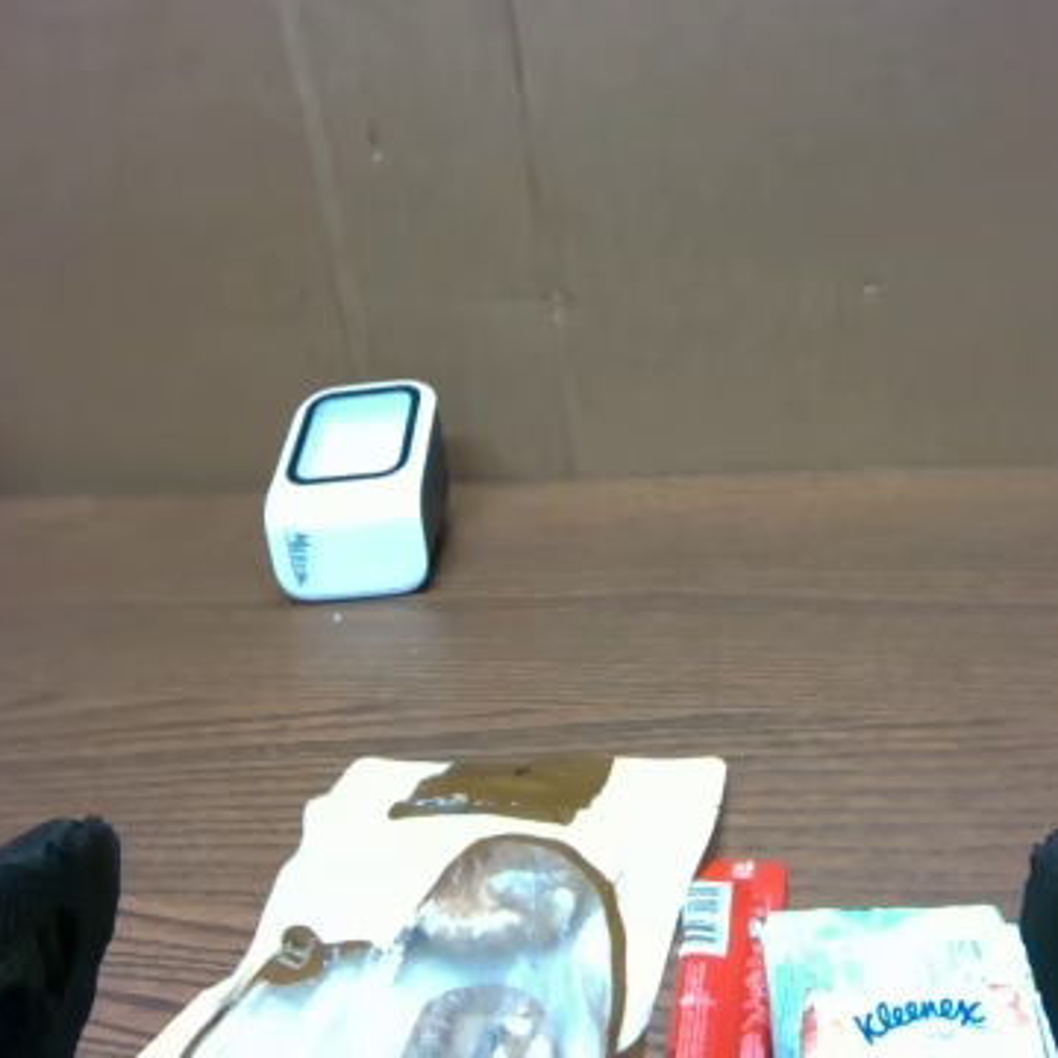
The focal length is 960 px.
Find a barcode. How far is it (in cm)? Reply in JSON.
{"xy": [709, 894], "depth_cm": 30.8}
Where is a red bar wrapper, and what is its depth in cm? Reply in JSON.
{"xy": [721, 1009], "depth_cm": 27.0}
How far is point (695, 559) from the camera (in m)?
0.533
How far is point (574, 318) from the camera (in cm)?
61.6
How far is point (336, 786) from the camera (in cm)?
38.8
